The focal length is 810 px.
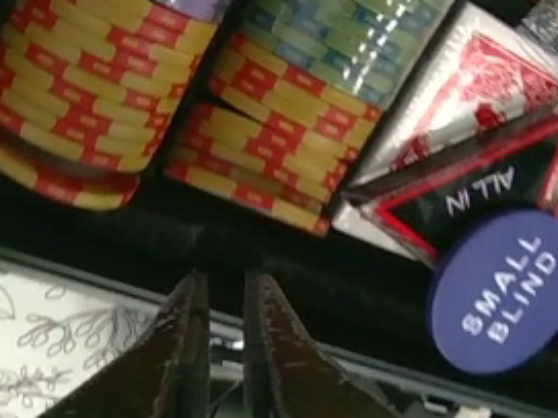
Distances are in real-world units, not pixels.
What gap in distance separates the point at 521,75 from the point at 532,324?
6.9 centimetres

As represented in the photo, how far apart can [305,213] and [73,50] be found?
0.213 feet

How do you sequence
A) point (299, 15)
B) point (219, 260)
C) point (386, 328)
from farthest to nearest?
point (386, 328)
point (219, 260)
point (299, 15)

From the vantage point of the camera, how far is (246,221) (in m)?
0.192

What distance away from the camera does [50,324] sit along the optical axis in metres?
0.226

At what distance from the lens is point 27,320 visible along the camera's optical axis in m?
0.223

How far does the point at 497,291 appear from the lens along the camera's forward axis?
0.217 metres

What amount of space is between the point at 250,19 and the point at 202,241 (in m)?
0.050

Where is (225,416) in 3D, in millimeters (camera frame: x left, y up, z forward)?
(16, -60, 236)

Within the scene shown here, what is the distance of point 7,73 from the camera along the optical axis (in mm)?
149

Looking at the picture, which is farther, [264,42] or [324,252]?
[324,252]

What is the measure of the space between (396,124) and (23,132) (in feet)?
0.308

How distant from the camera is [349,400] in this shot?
9.0 centimetres

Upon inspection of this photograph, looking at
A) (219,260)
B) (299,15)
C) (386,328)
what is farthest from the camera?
(386,328)

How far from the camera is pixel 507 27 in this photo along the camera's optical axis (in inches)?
7.85

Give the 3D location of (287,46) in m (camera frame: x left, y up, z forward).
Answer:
(-0.002, 0.033, 0.165)

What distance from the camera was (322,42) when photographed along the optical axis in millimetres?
163

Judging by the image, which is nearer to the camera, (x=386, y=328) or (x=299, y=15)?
(x=299, y=15)

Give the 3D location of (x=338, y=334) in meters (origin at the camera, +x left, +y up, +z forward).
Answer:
(-0.014, -0.031, 0.200)

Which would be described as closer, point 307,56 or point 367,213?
point 307,56

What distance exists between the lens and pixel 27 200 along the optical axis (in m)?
0.160

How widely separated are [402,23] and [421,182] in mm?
50

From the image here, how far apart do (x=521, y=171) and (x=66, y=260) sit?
12.0cm
